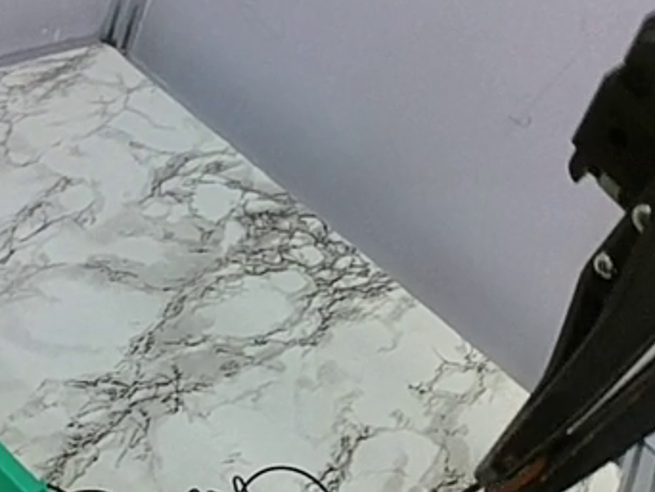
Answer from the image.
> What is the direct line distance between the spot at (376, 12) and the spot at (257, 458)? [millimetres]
396 millimetres
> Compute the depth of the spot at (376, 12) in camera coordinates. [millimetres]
564 millimetres
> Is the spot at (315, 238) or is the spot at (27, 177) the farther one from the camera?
the spot at (315, 238)
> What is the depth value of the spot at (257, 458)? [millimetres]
401 millimetres
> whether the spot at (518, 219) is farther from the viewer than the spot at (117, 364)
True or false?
true
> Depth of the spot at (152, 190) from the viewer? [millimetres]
542 millimetres
